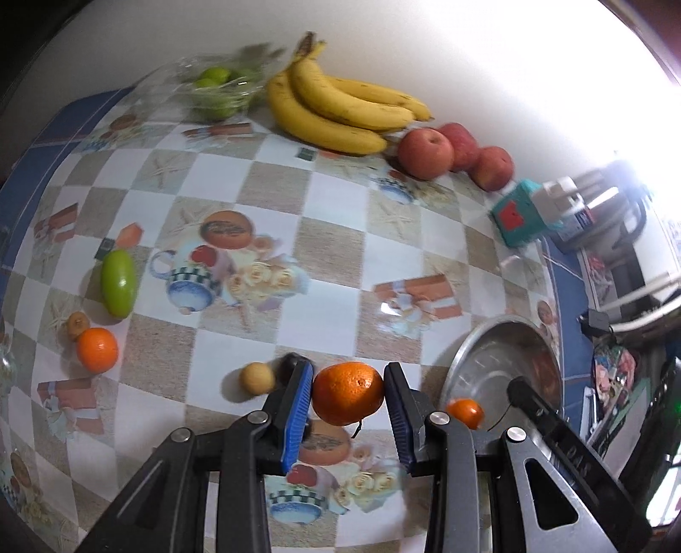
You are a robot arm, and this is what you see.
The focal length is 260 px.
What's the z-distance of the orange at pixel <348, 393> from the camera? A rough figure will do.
109 mm

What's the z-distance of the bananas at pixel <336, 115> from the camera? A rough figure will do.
241 mm

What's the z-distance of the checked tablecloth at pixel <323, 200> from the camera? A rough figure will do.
249 mm

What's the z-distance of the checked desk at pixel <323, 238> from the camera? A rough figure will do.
237 mm

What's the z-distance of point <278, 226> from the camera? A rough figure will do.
228 mm

